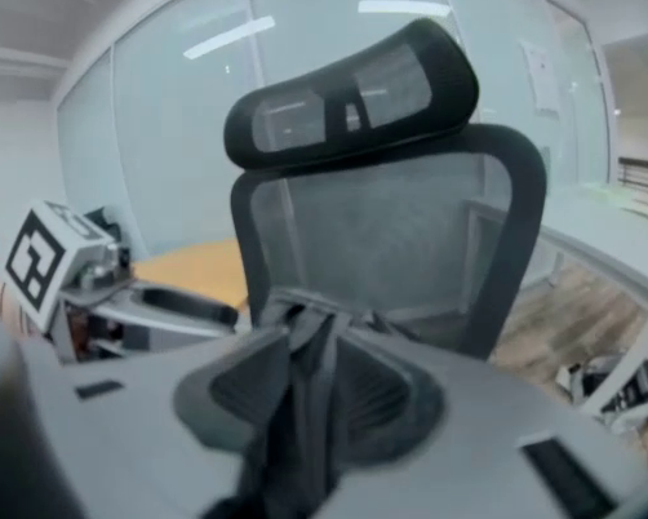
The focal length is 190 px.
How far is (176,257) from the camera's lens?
30.29 inches

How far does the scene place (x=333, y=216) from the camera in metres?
0.337

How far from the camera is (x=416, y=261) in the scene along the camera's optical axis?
0.283m

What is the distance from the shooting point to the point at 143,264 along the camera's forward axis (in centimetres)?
76.1

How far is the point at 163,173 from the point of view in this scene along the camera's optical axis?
33.01 inches

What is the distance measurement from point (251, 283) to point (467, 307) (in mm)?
397

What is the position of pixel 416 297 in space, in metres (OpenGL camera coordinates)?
(0.142, -0.061, -0.289)

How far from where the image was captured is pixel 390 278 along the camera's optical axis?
12.40 inches

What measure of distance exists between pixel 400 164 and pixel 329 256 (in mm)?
200

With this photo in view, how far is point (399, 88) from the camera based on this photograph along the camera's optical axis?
166 millimetres

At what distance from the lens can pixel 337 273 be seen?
1.216 ft

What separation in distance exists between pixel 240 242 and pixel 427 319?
383mm

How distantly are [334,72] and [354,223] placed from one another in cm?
24.6

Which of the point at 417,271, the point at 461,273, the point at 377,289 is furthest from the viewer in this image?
the point at 377,289

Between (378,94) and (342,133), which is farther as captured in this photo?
(342,133)

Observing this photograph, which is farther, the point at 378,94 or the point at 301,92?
the point at 301,92

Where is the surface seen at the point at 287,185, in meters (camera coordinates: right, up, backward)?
(-0.070, 0.142, -0.349)

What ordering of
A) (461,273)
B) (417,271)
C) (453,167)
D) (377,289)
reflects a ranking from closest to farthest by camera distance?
(453,167) < (461,273) < (417,271) < (377,289)

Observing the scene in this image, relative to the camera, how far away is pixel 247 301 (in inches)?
16.71

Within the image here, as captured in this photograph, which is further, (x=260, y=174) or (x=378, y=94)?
(x=260, y=174)

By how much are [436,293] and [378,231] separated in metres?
0.129

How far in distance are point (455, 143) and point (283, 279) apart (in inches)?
15.44

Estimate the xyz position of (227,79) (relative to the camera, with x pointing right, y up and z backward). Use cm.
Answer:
(-46.6, 88.1, -64.9)
